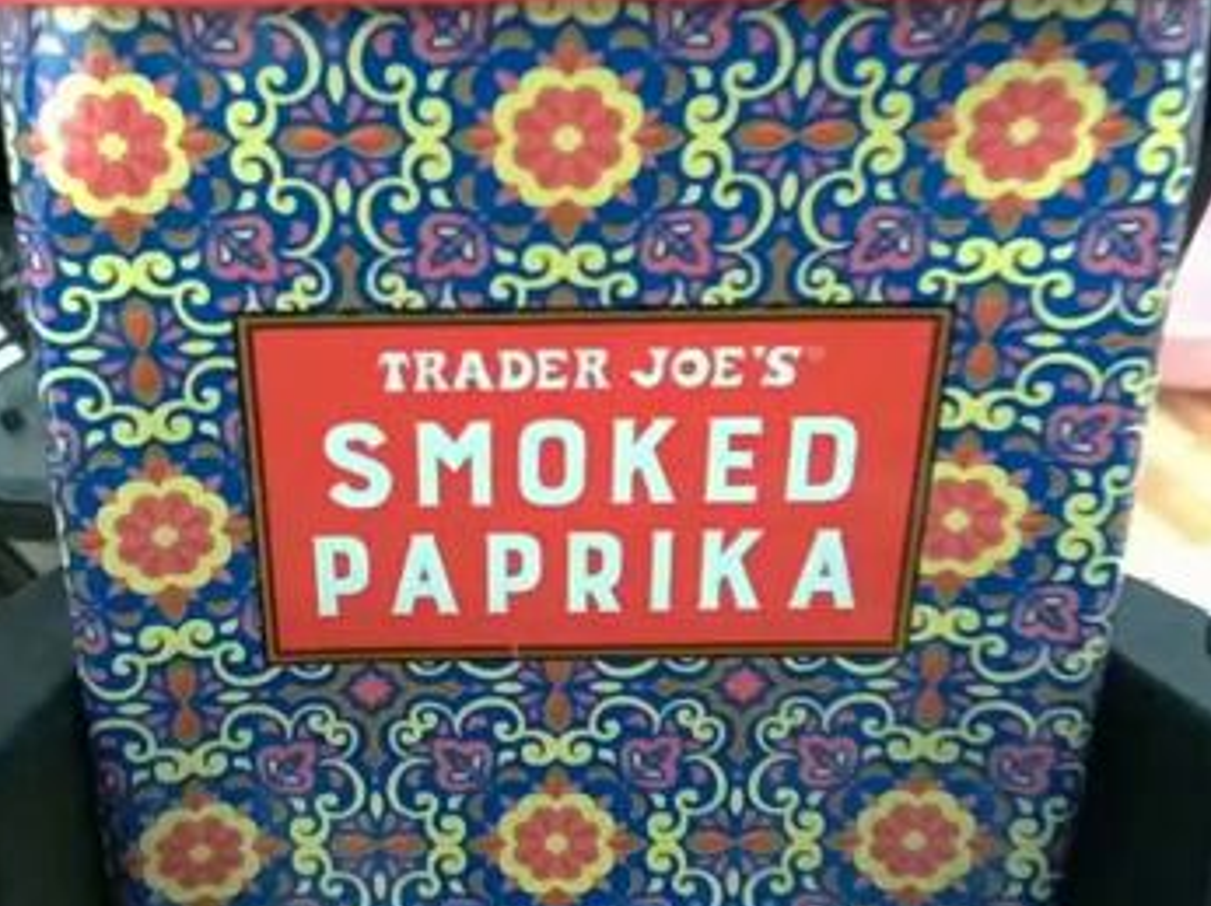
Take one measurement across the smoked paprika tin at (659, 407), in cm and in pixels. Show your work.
Real size ≈ 6.2 cm
Endpoints: (47, 407), (1146, 407)
Apparent size = 1146 − 47 = 1099 px
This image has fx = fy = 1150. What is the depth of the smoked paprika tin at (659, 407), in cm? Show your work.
Distance from the camera = focal length × real size / apparent size = 1150 × 6.2 / 1099 = 6.5 cm
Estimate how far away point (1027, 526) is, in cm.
6.5
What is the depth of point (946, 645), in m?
0.07
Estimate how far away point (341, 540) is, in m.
0.07
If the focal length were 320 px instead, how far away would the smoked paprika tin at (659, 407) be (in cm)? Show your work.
Distance from the camera = focal length × real size / apparent size = 320 × 6.2 / 1099 = 1.8 cm
